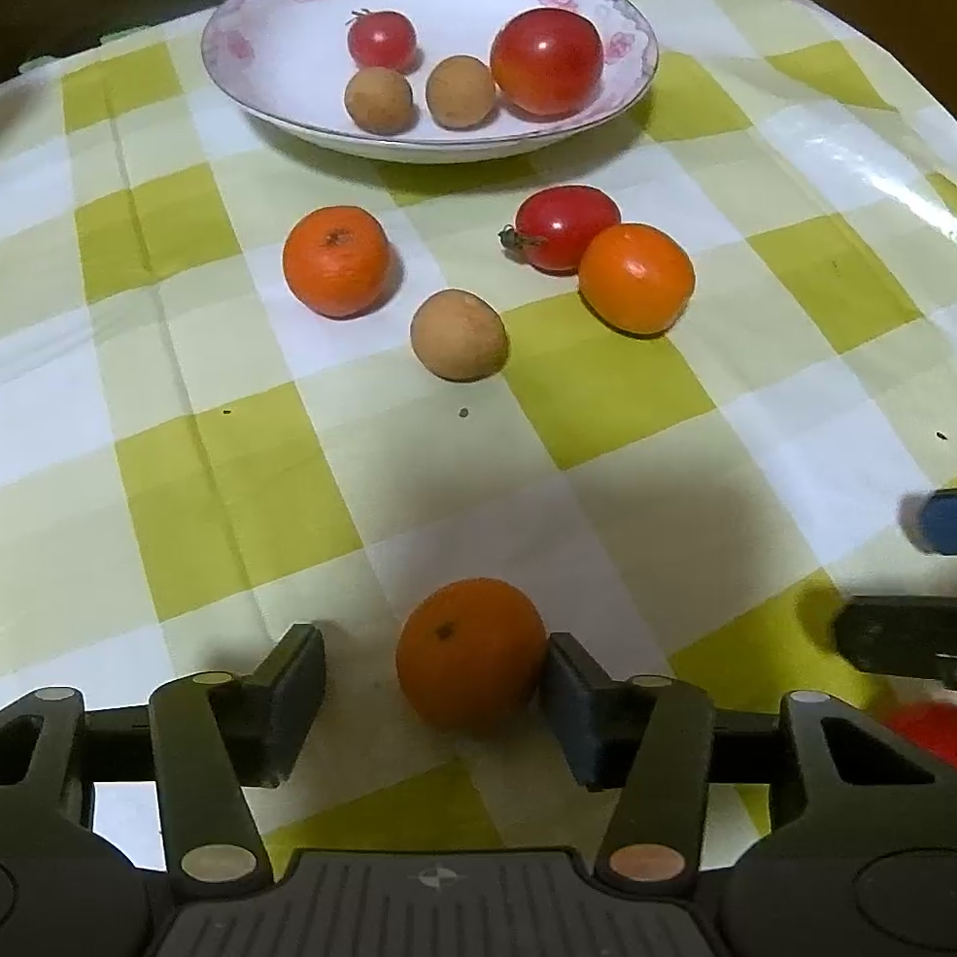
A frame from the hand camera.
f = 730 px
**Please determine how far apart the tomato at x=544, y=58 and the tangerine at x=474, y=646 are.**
20.8 cm

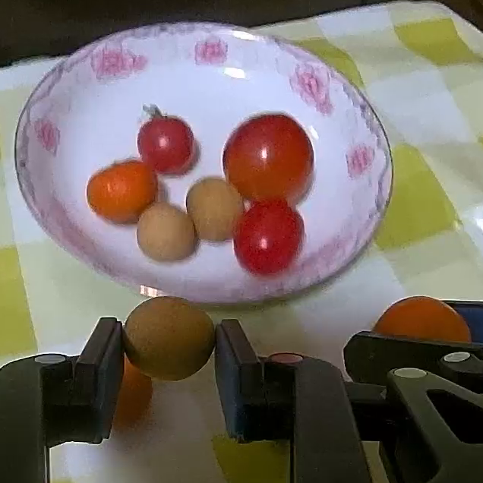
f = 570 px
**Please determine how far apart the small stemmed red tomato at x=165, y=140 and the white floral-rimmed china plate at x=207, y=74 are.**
7.3 cm

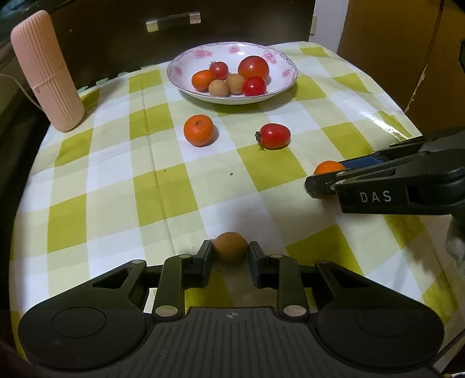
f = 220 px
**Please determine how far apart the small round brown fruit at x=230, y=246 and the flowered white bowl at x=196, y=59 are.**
30.8 cm

